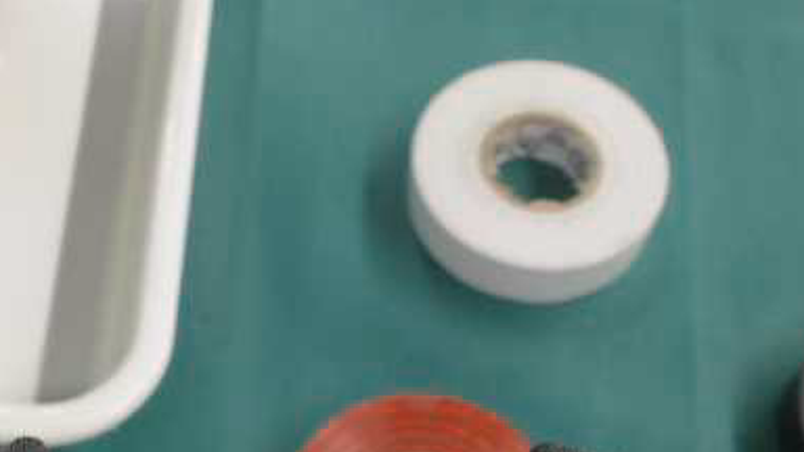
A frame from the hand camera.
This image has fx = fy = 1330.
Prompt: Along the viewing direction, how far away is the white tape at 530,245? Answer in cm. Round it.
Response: Roughly 39 centimetres

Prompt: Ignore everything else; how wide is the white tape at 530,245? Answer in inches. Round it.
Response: Roughly 3 inches

